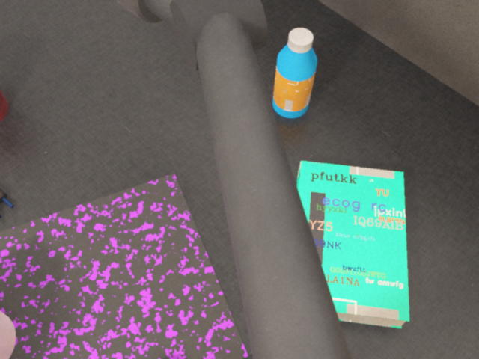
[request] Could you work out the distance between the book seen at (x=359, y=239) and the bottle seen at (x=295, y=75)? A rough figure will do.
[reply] approximately 22cm
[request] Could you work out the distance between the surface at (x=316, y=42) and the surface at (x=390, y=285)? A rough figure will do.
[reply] approximately 41cm
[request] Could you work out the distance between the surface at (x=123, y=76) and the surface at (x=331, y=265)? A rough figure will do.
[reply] approximately 42cm
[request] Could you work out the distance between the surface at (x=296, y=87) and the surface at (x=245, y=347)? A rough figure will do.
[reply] approximately 33cm
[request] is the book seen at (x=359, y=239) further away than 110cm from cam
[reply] no
